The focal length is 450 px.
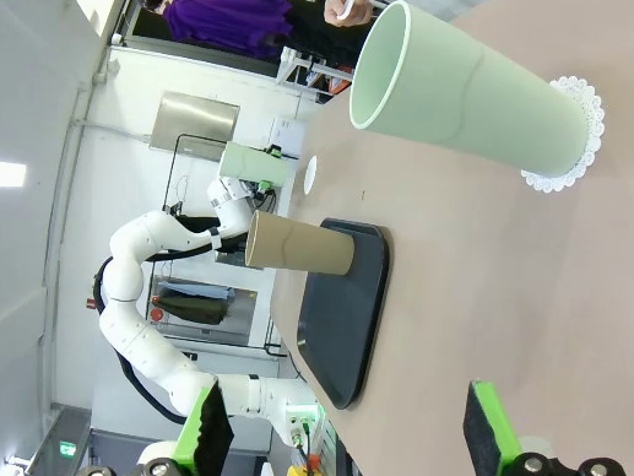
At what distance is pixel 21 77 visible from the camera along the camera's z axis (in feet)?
8.284

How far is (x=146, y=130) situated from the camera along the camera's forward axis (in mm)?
4234

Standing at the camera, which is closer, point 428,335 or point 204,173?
point 428,335

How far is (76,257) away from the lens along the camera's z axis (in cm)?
406.4

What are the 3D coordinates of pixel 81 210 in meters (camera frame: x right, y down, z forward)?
(-2.379, -0.310, 4.077)

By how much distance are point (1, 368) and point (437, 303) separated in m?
3.651

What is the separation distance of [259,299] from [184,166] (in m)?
1.579

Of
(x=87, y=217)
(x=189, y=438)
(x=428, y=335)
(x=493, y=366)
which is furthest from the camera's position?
(x=87, y=217)

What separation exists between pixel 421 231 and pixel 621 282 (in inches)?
11.13

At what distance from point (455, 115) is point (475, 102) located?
15 mm

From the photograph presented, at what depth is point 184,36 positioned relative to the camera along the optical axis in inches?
91.48

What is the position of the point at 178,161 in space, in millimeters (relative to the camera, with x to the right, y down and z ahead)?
(-1395, -781, 4307)

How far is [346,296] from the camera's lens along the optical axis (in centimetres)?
67.9

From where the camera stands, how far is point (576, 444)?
9.05 inches

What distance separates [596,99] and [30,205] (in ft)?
12.821

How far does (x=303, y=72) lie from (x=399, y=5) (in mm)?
3742

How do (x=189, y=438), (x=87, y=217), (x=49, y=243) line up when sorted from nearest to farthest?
(x=189, y=438) < (x=49, y=243) < (x=87, y=217)

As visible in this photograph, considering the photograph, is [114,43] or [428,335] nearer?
[428,335]

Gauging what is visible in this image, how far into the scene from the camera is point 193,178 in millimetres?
4337

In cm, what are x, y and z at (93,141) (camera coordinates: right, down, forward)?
(-228.0, -100.9, 410.6)

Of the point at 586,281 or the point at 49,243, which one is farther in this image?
the point at 49,243

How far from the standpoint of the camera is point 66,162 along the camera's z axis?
3.795m

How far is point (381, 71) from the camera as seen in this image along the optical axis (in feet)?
0.998
